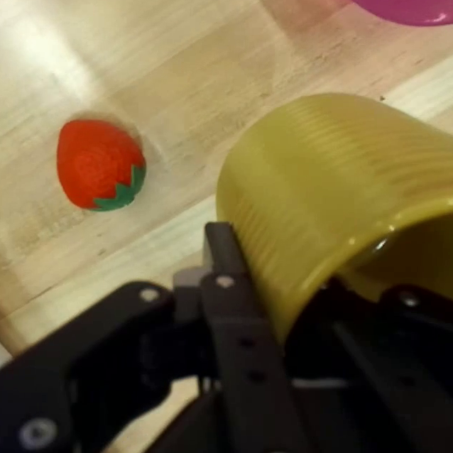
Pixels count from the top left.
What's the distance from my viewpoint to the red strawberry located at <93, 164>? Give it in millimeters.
Approx. 251 mm.
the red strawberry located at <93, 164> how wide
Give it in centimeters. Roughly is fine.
Approx. 4 cm.
